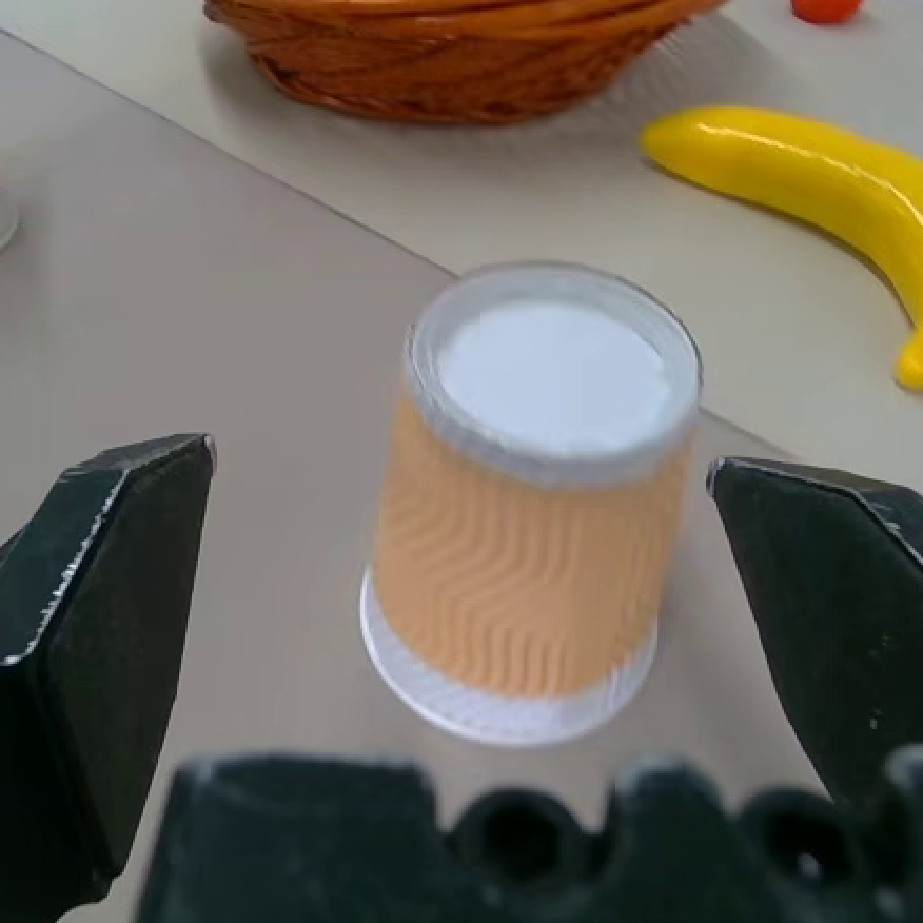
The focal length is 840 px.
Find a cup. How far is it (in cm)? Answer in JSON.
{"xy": [546, 414], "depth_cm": 14.0}
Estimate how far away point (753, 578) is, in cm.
9.4
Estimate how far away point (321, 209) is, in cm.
33.1
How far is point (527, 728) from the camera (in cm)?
18.2
